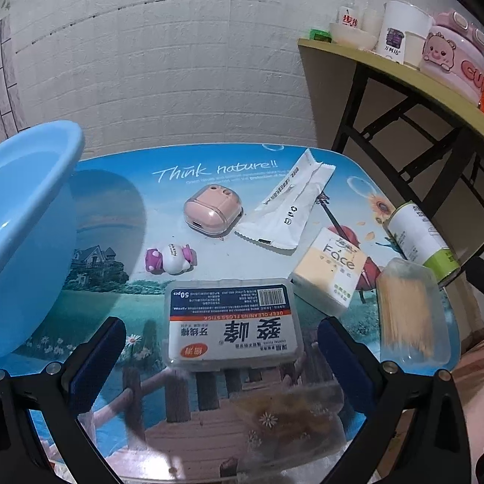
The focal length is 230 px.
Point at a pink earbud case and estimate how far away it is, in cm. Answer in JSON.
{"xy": [212, 216], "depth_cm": 17.6}
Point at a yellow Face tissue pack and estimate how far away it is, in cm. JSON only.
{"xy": [331, 268], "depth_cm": 15.0}
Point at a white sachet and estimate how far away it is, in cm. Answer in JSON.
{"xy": [291, 208], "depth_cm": 19.6}
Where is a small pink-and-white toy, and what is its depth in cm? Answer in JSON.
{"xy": [171, 257], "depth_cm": 15.8}
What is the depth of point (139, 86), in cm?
51.3
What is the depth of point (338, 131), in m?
0.575
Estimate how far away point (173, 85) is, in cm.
52.8
